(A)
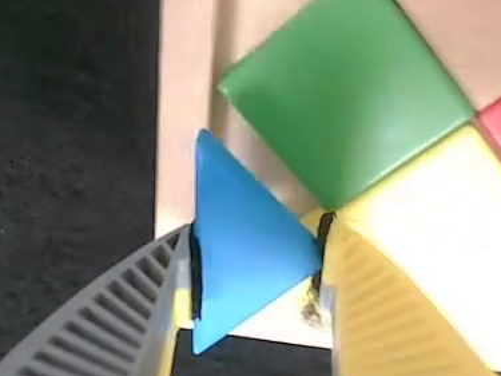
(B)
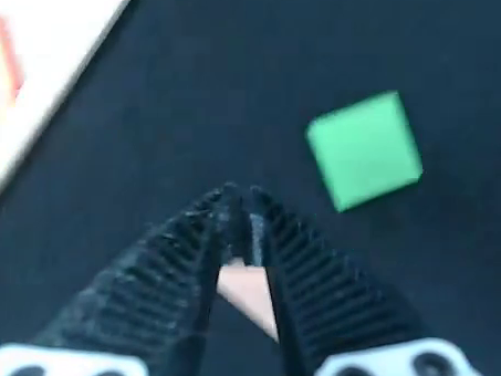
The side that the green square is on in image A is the right.
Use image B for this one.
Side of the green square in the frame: right.
